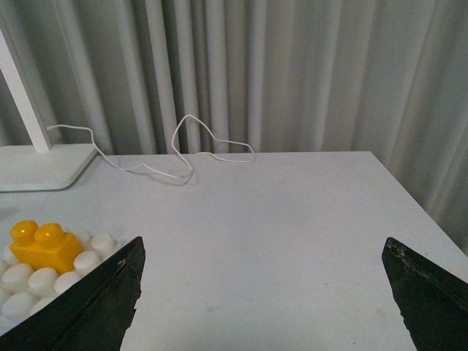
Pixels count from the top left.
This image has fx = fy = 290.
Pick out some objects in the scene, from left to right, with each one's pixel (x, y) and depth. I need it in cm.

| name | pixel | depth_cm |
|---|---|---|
| white stand | [42, 165] | 54.5 |
| yellow toy brick | [47, 245] | 30.4 |

